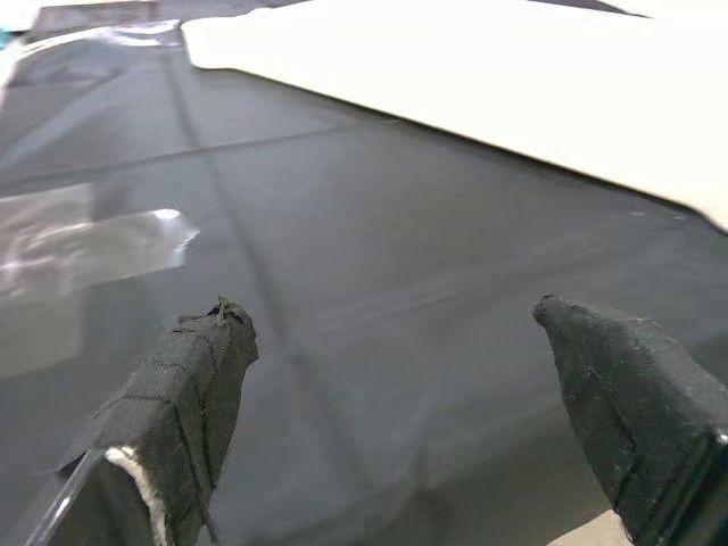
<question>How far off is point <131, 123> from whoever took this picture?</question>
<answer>Somewhere near 36.4 centimetres.</answer>
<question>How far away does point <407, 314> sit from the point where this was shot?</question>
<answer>Point <407, 314> sits about 22.6 centimetres away.</answer>
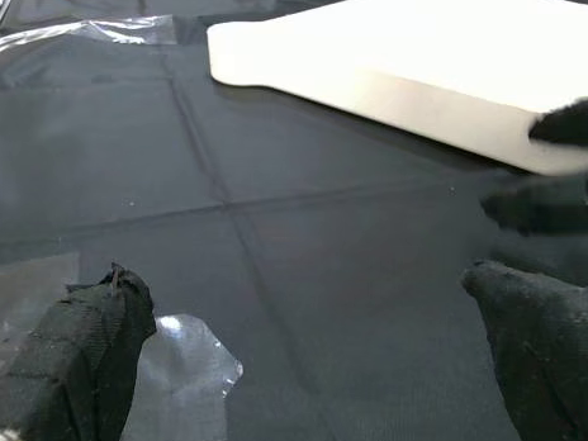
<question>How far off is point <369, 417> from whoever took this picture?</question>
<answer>Somewhere near 16.6 centimetres.</answer>
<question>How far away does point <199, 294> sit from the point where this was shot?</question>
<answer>Point <199, 294> sits about 20.6 centimetres away.</answer>
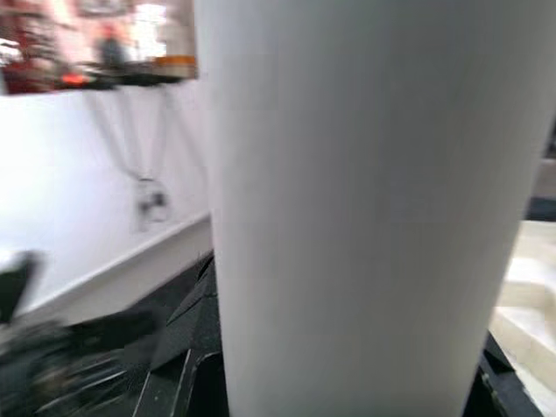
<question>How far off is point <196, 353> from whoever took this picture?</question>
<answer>Somewhere near 6.3 centimetres.</answer>
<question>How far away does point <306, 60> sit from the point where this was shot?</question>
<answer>Point <306, 60> sits about 4.2 centimetres away.</answer>
